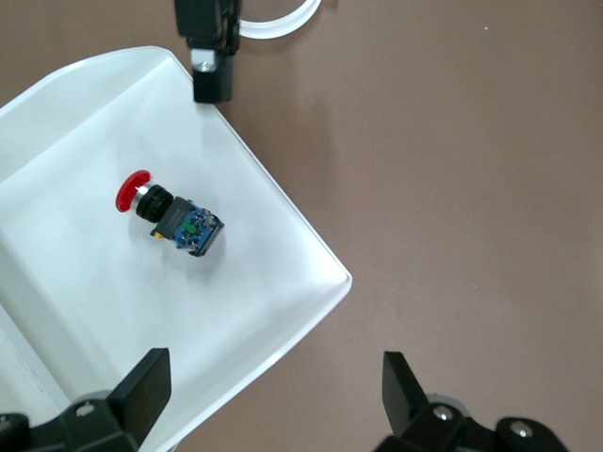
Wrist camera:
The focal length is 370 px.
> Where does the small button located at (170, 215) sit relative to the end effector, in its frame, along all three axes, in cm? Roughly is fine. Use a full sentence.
The end effector reaches the small button located at (170, 215) with its fingertips after moving 9 centimetres left, 6 centimetres up and 12 centimetres forward.
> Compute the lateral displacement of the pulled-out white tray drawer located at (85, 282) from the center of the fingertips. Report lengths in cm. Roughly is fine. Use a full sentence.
Measured sideways from the fingers, the position of the pulled-out white tray drawer located at (85, 282) is 17 centimetres left.
